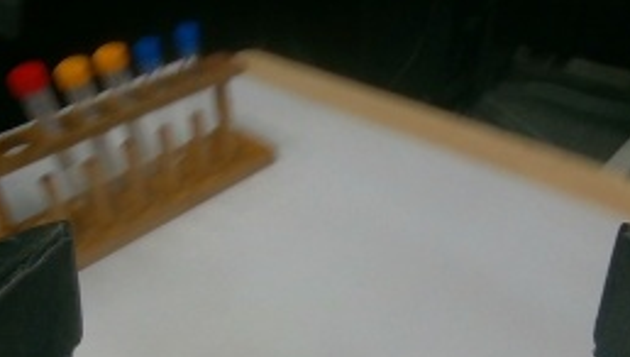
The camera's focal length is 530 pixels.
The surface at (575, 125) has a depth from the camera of one hundred eighty centimetres.
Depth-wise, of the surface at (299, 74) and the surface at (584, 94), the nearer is the surface at (299, 74).
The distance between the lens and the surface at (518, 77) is two hundred eleven centimetres.
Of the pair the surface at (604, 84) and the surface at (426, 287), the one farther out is the surface at (604, 84).
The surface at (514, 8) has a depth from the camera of one hundred eighty-five centimetres.
